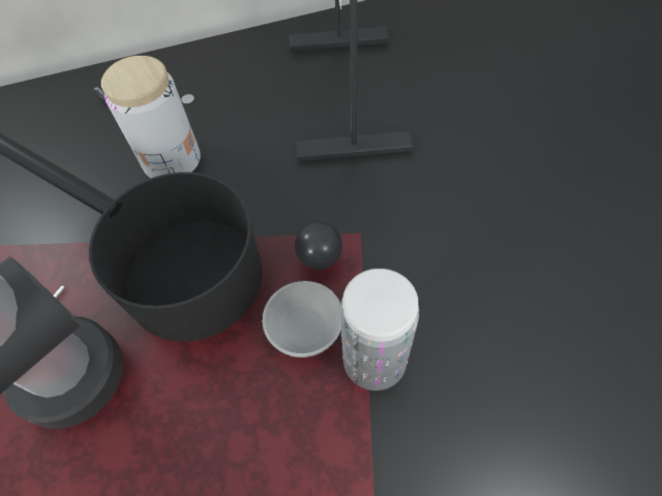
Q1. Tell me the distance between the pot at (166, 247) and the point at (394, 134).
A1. 34.1 centimetres

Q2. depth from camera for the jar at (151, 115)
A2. 60.0 centimetres

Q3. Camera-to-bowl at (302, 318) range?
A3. 58.6 centimetres

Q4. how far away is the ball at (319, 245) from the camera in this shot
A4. 57.9 centimetres

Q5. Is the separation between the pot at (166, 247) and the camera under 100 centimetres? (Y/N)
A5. Y

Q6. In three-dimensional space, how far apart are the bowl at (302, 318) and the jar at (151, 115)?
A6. 29.4 centimetres

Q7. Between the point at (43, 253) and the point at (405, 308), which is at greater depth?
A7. the point at (43, 253)

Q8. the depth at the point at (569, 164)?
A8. 69.2 centimetres

